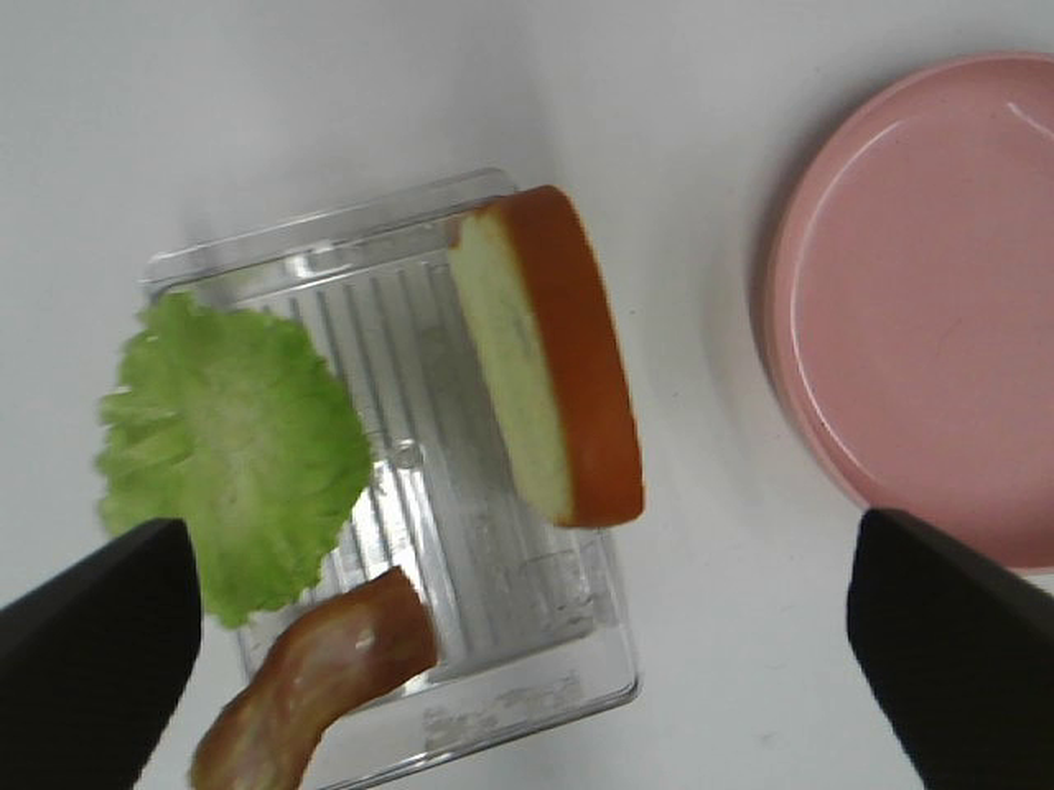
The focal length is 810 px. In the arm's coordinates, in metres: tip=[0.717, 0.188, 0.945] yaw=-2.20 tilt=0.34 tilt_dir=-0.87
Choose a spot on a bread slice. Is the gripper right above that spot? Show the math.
Bread slice: pixel (524, 270)
Where the gripper would land: (468, 416)
Error right in the picture ≈ 0.010 m
Error up in the picture ≈ 0.051 m
Picture right, in the arm's axes = (cos(yaw), sin(yaw)) = (cos(-2.20), sin(-2.20)) = (-0.589, -0.808)
Picture up, in the arm's axes = (-sin(yaw), cos(yaw)) = (0.808, -0.589)
Move = error right · picture right + error up · picture up = 0.010 · (-0.589, -0.808) + 0.051 · (0.808, -0.589) = (0.035, -0.038) m
Target = tip + move = (0.717, 0.188) + (0.035, -0.038) = (0.752, 0.150) m
Distance to move = √(0.035² + (-0.038)²) = 0.052 m
Lined up (within 0.02 m)? 0.052 ≥ 0.02, so no
